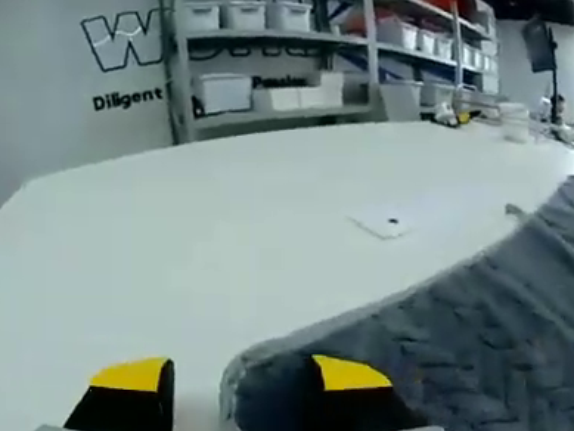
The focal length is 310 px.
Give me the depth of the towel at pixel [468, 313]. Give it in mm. 161 millimeters
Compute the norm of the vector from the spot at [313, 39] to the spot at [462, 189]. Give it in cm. 202.0 centimeters
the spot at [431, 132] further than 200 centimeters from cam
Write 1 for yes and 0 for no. 0
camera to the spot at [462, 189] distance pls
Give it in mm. 390 millimeters
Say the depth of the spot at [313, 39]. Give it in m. 1.999 meters
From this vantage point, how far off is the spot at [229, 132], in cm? 239.9 centimeters
